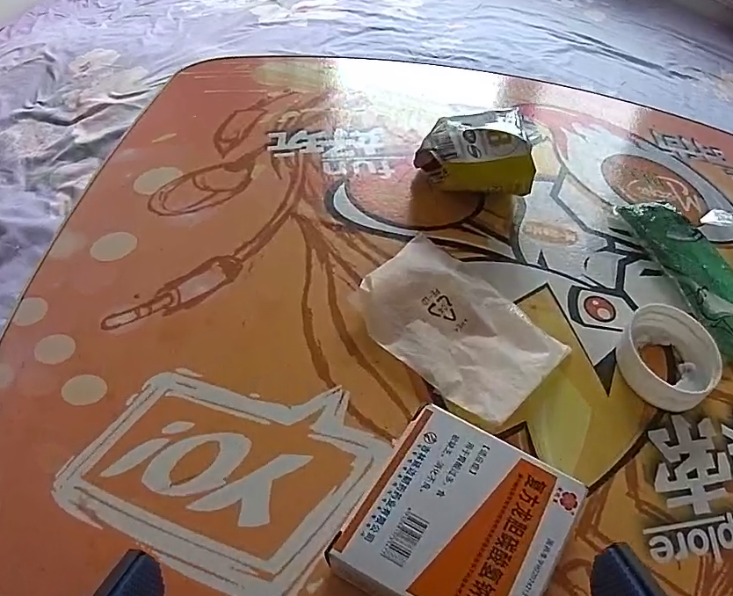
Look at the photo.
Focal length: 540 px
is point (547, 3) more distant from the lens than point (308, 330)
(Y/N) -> Y
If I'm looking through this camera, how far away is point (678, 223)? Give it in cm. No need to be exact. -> 22 cm from the camera.
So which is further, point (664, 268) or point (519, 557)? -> Point (664, 268), I'd say.
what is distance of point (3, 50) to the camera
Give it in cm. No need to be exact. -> It's roughly 92 cm from the lens.
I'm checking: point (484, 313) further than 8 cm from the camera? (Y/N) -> Y
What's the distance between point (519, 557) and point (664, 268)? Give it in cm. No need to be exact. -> That's roughly 15 cm.
